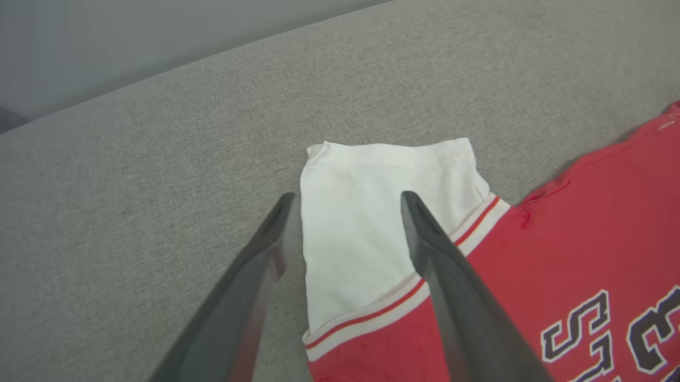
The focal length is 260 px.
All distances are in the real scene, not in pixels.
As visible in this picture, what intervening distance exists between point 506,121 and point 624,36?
21.9 centimetres

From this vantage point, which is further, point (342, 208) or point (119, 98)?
point (119, 98)

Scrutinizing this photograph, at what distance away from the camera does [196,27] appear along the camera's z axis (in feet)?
1.271

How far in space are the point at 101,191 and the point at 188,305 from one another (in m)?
0.102

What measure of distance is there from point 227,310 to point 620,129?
33.7cm

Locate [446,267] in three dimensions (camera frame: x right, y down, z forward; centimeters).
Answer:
(2.9, 2.3, 7.0)

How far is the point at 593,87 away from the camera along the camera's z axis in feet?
0.773

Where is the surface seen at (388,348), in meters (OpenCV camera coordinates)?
(0.030, 0.102, 0.156)

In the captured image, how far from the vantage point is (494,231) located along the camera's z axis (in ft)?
0.593

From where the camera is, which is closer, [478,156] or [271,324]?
[271,324]

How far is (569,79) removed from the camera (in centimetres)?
23.5

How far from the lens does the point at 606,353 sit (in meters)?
0.172

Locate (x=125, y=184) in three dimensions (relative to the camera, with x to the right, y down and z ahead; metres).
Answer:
(-0.150, 0.002, 0.177)

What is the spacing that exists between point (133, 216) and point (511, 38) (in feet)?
1.175

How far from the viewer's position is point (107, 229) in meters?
0.167

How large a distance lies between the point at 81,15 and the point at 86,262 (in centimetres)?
34.6

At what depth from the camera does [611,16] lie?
0.279 metres

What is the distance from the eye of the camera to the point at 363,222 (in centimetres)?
17.6

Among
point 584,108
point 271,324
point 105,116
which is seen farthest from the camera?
point 584,108

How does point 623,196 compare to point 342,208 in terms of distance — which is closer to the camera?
point 342,208

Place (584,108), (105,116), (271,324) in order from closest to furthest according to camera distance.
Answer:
(271,324) < (105,116) < (584,108)

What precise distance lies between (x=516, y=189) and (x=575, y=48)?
18.5cm

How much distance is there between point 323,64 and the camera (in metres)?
0.224
